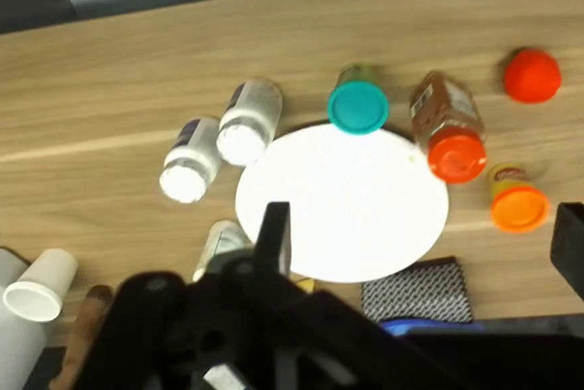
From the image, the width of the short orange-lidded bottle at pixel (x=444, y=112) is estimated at 5.3 centimetres.
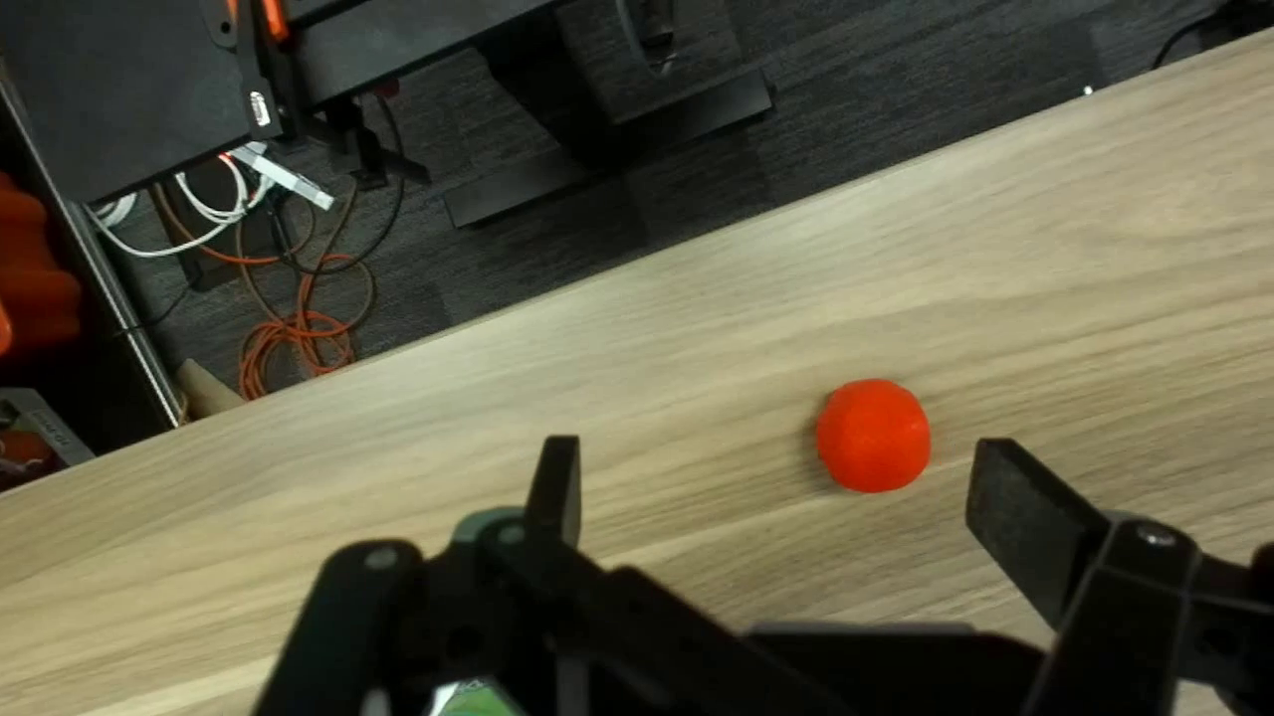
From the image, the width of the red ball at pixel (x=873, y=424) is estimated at 4.2 centimetres.
